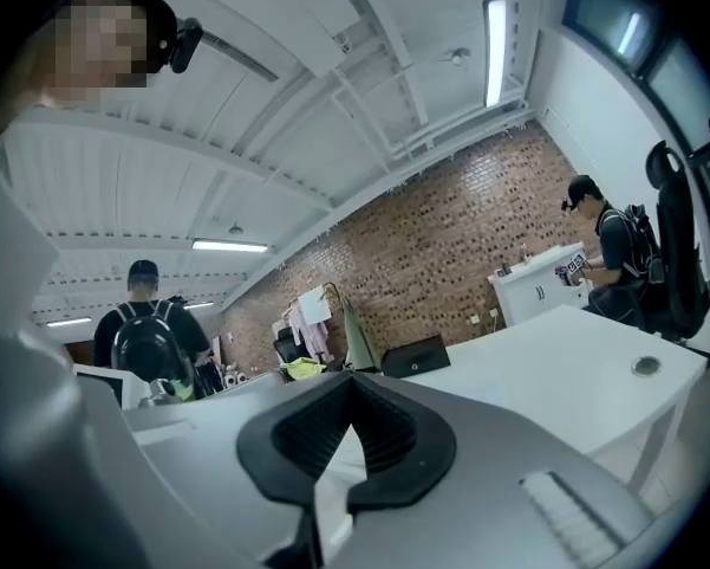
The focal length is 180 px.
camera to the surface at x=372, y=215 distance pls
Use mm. About 2563 millimetres.
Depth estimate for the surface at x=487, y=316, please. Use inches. It's roughly 75.4 inches from the lens.
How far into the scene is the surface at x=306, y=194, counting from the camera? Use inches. Depth: 92.0 inches.
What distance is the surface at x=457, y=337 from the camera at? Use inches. It's 82.6 inches away.
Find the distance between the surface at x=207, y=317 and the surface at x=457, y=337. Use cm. My estimate is 775.2 centimetres.
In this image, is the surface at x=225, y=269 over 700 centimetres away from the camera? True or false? False
